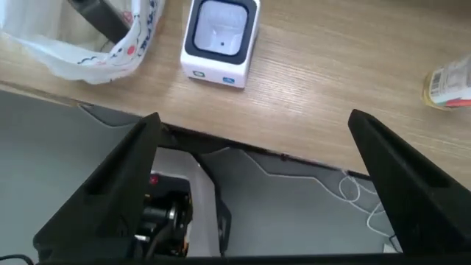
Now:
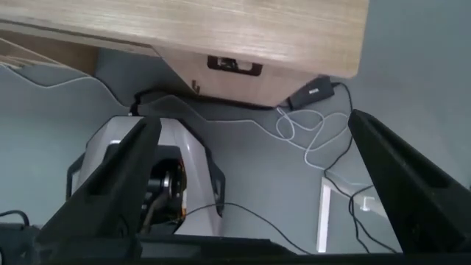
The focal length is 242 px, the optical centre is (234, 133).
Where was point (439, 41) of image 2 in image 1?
out of view
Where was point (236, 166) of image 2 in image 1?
[295, 224]
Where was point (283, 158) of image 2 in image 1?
[344, 220]
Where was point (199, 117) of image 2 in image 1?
[261, 170]
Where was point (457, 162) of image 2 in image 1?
out of view
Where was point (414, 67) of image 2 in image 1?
out of view
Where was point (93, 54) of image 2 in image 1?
hidden
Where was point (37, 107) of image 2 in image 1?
[102, 147]
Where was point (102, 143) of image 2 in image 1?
hidden
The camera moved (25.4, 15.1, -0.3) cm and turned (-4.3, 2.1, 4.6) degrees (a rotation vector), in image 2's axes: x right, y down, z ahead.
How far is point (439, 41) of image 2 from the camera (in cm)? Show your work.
Match in image 1: out of view, so can't triangulate
Estimated depth ≈ 112.3 cm
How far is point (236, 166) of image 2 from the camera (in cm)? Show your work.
Match in image 1: (295, 224)
Lens distortion: small
With the camera's turn undone = (295, 224) rotated by (4.3, -2.1, -4.6) degrees = (290, 199)
Parallax in x = 290 − 236 = 54 px
Pixels from centre = 290 − 234 = 56 px
Depth = (focal length × move right − pixels from centre × move ahead) ÷ parallax = (242 × 25.4 − 56 × (-0.3)) ÷ 54 = (6146.8 − (-16.8)) ÷ 54 = 6163.6 ÷ 54 = 114.1 cm
